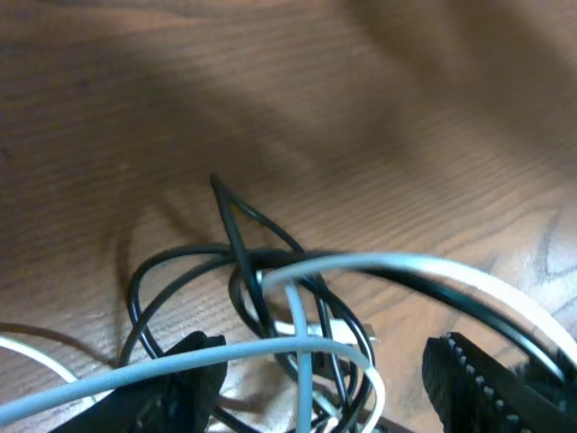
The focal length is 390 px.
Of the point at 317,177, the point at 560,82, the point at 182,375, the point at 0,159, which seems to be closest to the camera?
the point at 182,375

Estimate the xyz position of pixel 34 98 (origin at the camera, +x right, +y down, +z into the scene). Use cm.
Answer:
(-9.6, -4.5, 15.8)

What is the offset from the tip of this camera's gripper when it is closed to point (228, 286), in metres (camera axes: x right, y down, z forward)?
(-0.035, -0.002, 0.086)

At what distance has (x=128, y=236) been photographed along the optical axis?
0.17 metres

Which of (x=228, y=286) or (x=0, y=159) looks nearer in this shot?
(x=0, y=159)

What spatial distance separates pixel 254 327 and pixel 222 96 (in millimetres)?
108

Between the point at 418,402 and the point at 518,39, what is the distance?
268 millimetres

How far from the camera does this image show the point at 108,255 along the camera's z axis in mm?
164

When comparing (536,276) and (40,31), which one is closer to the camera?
(40,31)

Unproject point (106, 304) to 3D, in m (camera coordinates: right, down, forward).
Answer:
(-0.072, 0.035, 0.162)

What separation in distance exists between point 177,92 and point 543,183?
0.26m

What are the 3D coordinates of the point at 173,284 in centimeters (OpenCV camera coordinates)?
(-4.8, 2.9, 17.2)

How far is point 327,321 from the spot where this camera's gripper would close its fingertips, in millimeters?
100

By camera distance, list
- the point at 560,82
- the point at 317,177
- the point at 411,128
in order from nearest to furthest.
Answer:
the point at 317,177, the point at 411,128, the point at 560,82

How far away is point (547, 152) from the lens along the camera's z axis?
28.2cm

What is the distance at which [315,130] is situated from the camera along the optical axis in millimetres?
204

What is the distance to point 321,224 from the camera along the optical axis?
20.2 centimetres

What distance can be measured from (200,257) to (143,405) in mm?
113

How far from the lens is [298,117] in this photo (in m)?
0.20

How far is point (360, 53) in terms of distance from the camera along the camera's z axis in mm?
219

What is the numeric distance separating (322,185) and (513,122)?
16.8 centimetres

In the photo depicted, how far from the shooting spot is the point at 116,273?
0.16 m

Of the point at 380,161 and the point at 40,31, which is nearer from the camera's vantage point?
the point at 40,31

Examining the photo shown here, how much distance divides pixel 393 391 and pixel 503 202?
14.8 centimetres

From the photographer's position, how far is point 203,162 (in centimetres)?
18.1

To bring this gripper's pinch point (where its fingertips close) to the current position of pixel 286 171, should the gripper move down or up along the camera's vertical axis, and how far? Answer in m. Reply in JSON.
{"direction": "up", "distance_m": 0.056}

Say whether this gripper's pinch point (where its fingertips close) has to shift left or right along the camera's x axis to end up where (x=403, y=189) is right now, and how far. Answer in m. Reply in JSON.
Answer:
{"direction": "right", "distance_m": 0.059}
